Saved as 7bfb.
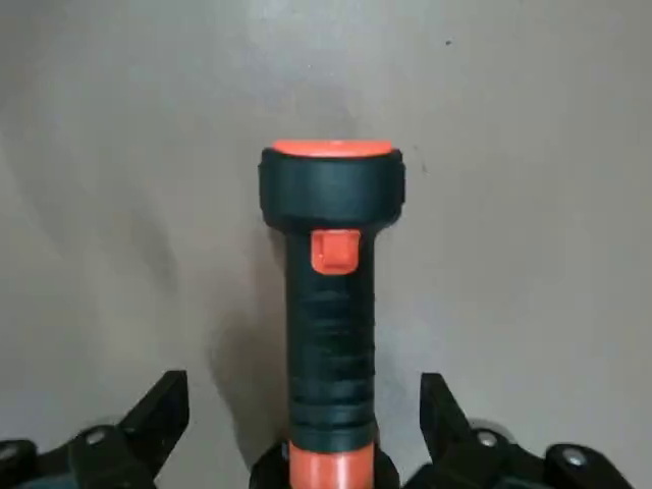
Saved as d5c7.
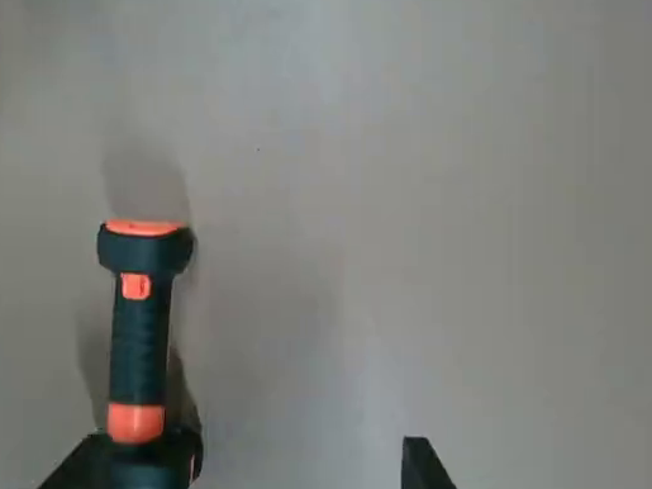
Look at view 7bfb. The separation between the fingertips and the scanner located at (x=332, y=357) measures 3 centimetres.
